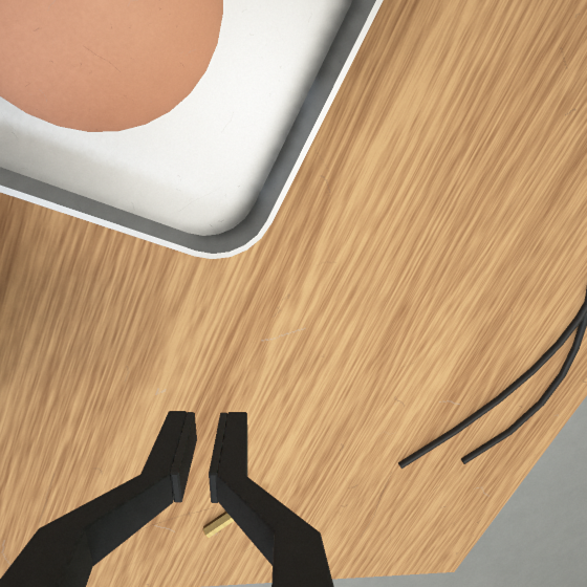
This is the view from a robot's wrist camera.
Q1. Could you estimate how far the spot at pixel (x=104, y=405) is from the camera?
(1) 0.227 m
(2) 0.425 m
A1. (1)

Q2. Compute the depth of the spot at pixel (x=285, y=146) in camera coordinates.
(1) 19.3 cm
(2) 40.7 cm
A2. (1)

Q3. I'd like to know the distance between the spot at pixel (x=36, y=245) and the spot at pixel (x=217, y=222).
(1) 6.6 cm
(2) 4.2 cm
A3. (1)

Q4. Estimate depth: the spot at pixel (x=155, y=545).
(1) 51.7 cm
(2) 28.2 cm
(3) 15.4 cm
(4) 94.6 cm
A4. (2)

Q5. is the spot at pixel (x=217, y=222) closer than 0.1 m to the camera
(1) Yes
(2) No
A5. (2)

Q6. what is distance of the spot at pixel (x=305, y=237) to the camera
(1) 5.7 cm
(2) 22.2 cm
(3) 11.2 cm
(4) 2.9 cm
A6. (2)

